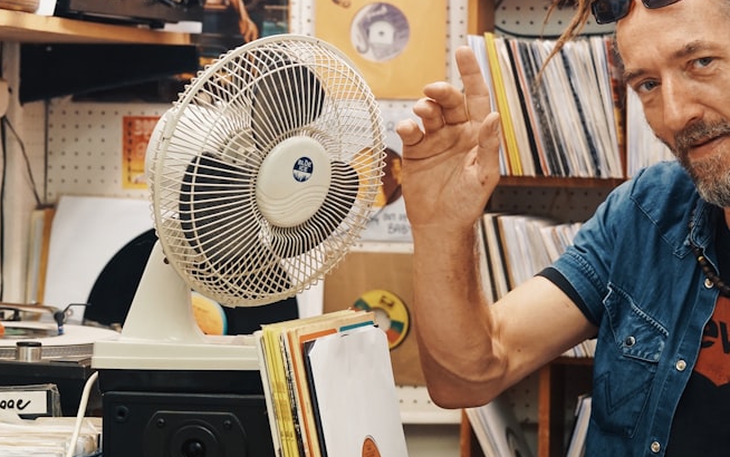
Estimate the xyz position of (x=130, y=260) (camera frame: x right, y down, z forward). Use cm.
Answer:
(-45, 6, 240)

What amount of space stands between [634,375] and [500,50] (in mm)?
893

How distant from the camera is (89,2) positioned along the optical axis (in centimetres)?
209

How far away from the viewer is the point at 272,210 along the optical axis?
55.4 inches

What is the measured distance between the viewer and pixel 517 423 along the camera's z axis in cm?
269

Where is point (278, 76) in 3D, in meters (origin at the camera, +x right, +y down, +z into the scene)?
(-0.10, -0.17, 1.41)

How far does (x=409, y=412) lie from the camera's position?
270cm

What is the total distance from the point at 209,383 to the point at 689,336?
0.67 m

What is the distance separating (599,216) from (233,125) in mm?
714

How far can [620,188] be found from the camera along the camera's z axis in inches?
75.2

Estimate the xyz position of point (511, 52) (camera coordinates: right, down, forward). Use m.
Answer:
(0.28, -0.34, 2.45)

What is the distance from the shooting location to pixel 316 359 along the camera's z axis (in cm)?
131

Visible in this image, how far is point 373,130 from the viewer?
1.51 meters

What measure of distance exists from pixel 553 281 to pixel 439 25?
97 cm

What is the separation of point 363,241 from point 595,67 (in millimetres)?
619

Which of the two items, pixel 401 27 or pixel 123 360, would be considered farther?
pixel 401 27

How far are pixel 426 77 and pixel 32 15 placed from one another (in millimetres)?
953

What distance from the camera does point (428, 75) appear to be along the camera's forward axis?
2.66 meters

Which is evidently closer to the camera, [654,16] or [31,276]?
[654,16]

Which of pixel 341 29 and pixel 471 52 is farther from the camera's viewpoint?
pixel 341 29

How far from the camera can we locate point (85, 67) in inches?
99.6
